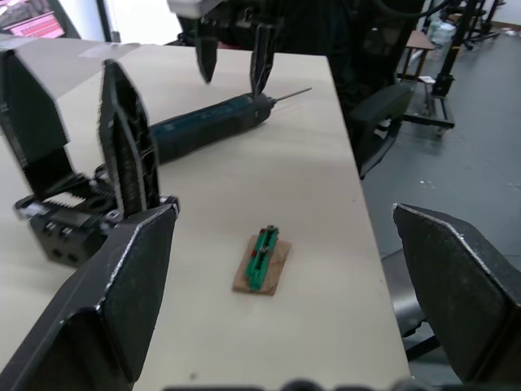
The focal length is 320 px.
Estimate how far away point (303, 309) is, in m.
0.202
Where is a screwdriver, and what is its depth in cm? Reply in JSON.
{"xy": [185, 133], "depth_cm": 33.2}
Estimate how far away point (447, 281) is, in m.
0.073
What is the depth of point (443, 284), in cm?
7.4
